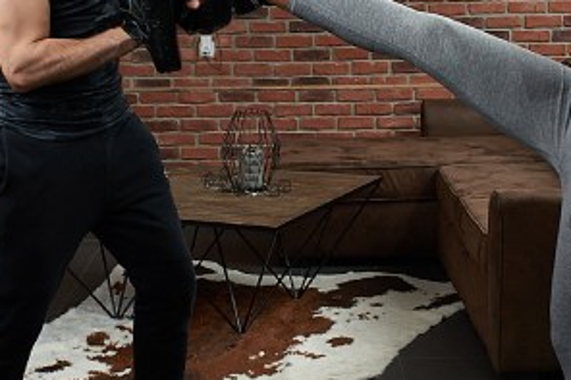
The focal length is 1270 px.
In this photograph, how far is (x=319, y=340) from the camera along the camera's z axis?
412 cm

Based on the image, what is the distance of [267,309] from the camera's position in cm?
447

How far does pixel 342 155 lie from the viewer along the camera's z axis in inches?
208

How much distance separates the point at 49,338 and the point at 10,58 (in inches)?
73.9

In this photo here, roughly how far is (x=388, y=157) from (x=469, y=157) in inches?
13.1

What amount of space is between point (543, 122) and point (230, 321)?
2.06 m

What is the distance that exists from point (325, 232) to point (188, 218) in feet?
3.52

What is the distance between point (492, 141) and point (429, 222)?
27.1 inches

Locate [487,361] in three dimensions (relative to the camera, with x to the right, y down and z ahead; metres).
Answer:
(0.62, 0.53, 3.94)

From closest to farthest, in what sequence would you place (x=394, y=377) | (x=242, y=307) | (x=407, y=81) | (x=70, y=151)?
(x=70, y=151) → (x=394, y=377) → (x=242, y=307) → (x=407, y=81)

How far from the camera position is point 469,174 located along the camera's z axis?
482cm

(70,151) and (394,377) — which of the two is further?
(394,377)

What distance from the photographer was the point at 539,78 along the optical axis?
8.01ft

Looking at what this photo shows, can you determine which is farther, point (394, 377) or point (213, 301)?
point (213, 301)

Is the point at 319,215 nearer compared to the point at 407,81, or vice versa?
the point at 319,215

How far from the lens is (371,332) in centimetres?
422

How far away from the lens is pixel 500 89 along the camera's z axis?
2421 mm

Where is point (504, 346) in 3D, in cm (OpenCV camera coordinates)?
(63, 45, 367)

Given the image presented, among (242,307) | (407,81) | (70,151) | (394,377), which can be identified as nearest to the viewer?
(70,151)

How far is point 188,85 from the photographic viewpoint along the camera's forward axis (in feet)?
20.1

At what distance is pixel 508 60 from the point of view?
241cm

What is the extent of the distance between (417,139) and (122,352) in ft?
6.70

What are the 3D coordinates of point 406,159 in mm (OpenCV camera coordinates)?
(492, -126, 5190)
